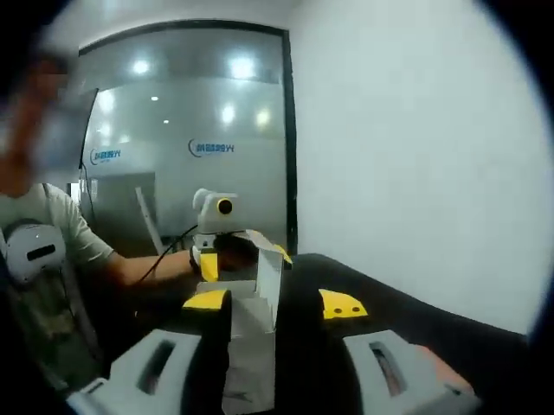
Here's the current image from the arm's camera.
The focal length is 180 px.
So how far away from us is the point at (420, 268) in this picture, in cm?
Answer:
35.1
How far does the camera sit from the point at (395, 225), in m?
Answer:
0.443
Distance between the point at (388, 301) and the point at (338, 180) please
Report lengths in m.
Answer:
0.473
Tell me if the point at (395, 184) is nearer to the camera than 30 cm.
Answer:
No.
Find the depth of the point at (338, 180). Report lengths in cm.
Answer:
67.8
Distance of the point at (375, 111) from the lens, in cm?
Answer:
46.8
